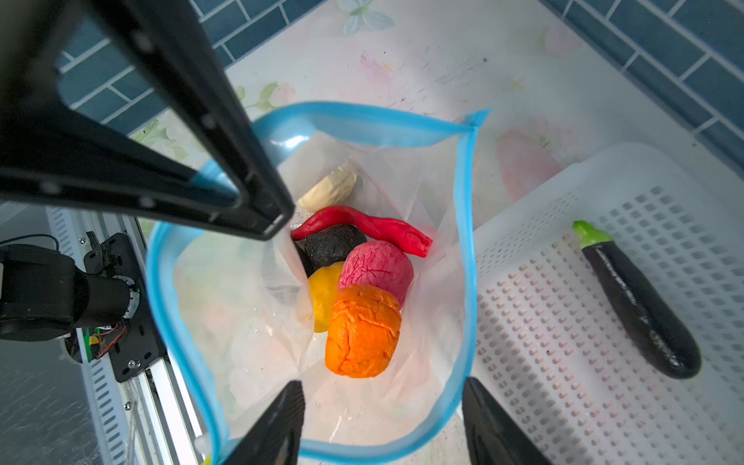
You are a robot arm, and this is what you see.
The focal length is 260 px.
Vector, fingertips to the orange ball, camera axes x right, y down, z forward, millimeters.

-7, -7, 74

With x right, y down, z forward as the camera axes, give the position of the black toy eggplant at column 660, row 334 relative to the gripper's fingertips in millimeters.

275, 32, 160

